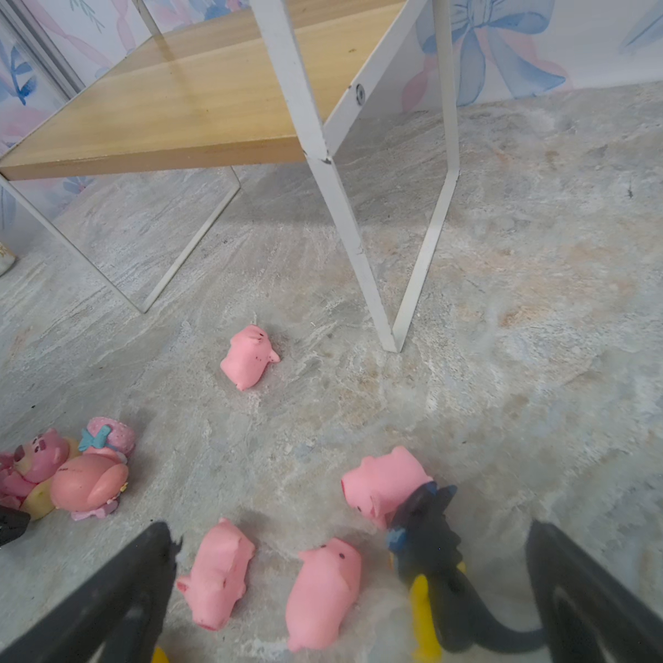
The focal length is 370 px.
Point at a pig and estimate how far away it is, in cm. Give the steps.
Position in the image: (216, 573)
Edge pixels: (194, 561), (245, 592)
Apparent span = sqrt((245 - 194)**2 + (592 - 561)**2) = 60 px
Actual span ~ 3.3 cm
Distance from the camera = focal length * actual span / apparent span = 370 * 3.3 / 60 = 20.4 cm
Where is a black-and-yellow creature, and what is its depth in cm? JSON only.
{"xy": [428, 557], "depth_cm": 16.5}
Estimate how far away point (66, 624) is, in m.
0.065
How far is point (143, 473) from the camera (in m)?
0.281
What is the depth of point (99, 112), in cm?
27.2
